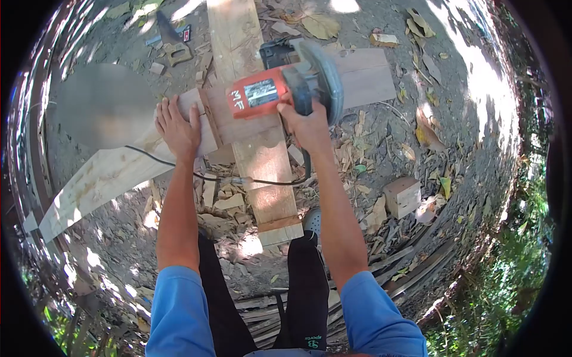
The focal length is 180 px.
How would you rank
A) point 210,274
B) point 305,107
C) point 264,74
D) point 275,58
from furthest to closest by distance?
point 210,274, point 275,58, point 264,74, point 305,107

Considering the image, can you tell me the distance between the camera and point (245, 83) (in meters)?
0.33

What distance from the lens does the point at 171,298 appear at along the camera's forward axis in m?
0.16

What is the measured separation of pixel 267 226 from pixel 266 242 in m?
0.06

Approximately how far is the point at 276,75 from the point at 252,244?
0.90 m

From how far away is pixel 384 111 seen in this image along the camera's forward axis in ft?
2.73

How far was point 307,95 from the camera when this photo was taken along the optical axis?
0.883ft

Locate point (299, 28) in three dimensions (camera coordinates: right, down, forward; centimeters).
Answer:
(8.3, -74.8, 69.1)

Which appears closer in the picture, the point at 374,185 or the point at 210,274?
the point at 210,274

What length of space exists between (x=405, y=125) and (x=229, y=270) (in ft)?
4.54

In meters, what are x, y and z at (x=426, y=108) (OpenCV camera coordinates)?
(0.926, -0.443, 0.839)

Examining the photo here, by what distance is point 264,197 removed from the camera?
2.303ft

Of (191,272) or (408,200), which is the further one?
(408,200)

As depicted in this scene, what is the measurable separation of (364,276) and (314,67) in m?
0.40

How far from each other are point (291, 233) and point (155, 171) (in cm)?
52.1

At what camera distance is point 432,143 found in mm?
879

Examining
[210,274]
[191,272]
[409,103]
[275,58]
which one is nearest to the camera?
[191,272]

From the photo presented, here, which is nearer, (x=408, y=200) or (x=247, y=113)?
(x=247, y=113)

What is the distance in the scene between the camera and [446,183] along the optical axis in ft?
3.11

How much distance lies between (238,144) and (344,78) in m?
0.38

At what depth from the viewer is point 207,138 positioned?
16.45 inches

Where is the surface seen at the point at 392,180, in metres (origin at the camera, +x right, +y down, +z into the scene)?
(0.648, 0.020, 0.943)

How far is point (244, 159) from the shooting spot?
58.5cm
